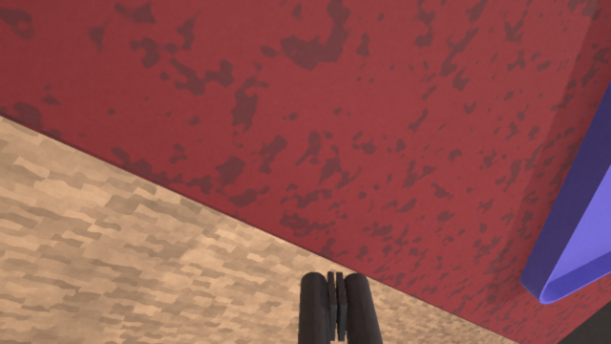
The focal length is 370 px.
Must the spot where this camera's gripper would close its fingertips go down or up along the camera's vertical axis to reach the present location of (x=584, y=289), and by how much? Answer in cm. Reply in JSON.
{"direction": "down", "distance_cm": 4.9}

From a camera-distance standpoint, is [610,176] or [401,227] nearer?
[401,227]

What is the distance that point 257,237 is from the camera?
53.63 inches

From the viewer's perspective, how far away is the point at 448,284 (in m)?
0.188

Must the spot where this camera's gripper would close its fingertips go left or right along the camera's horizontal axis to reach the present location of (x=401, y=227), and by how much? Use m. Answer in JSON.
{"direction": "right", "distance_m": 0.026}

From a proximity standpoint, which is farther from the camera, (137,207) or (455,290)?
(137,207)

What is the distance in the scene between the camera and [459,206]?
0.151 meters

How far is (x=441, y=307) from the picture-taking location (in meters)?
0.201

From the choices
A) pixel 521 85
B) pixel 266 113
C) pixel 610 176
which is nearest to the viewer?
pixel 266 113

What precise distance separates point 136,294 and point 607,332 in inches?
50.16

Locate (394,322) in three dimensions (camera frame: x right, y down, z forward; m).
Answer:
(0.535, 0.901, 2.242)

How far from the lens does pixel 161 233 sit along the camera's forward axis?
1181 millimetres

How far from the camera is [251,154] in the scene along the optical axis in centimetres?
9.6

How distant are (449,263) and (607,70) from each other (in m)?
0.099

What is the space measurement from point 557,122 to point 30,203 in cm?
114.9

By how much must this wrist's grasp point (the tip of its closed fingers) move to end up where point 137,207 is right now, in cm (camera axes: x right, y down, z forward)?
(-50.0, 6.2, 95.7)

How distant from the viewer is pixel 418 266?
6.51 inches

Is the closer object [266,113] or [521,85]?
[266,113]

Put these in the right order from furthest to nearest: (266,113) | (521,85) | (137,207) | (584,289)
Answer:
(137,207)
(584,289)
(521,85)
(266,113)

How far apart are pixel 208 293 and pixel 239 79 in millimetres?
1475

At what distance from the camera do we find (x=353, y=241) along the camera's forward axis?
13.6 cm

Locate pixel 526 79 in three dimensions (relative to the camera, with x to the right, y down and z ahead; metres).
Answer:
(0.073, -0.030, 0.123)

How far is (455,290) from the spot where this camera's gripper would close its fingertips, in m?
0.093

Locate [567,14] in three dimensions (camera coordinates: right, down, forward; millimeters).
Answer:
(80, -48, 114)

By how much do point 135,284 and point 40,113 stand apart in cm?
135.0

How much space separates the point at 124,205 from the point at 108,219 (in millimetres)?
62

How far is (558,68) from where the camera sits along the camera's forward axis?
126 millimetres
